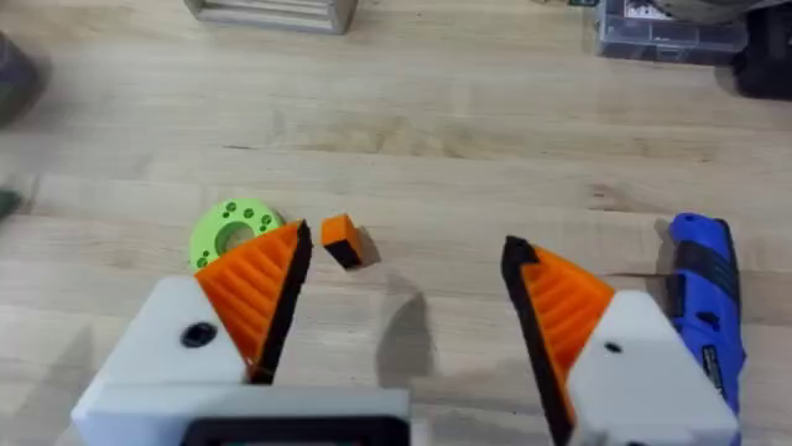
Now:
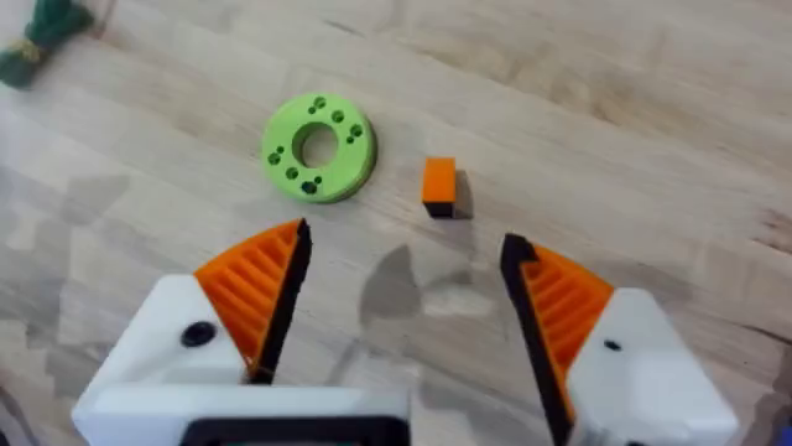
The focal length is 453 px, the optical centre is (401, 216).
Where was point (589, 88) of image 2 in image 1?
[438, 138]
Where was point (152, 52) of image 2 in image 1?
[79, 210]
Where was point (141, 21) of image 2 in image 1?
[65, 189]
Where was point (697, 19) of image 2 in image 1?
[496, 72]
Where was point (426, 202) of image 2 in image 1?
[327, 246]
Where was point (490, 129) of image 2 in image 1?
[374, 189]
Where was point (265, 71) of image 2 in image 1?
[181, 197]
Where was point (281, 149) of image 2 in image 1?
[206, 253]
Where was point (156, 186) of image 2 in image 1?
[100, 321]
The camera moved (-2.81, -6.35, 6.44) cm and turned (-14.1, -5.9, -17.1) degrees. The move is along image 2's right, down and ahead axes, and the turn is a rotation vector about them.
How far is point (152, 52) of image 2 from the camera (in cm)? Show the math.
Same point in image 1: (79, 210)
Lens distortion: small
With the camera's turn undone = (79, 210) rotated by (14.1, 5.9, 17.1) degrees = (160, 13)
Parallax in y = 13 - 52 = -39 px
Pixels from centre = 13 - 216 = -203 px
Depth = (focal length * move down - pixels from centre * move ahead) / parallax = (453 * (-6.35) - (-203) * 6.44) / (-39) = (-2876.55 - (-1307.32)) / (-39) = -1569.23 / (-39) = 40.2 cm
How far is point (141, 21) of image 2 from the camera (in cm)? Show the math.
Same point in image 1: (65, 189)
Lens distortion: small
With the camera's turn undone = (65, 189) rotated by (14.1, 5.9, 17.1) degrees = (150, -13)
Parallax in y = -13 - 21 = -34 px
Pixels from centre = -13 - 216 = -229 px
Depth = (focal length * move down - pixels from centre * move ahead) / parallax = (453 * (-6.35) - (-229) * 6.44) / (-34) = (-2876.55 - (-1474.76)) / (-34) = -1401.79 / (-34) = 41.2 cm
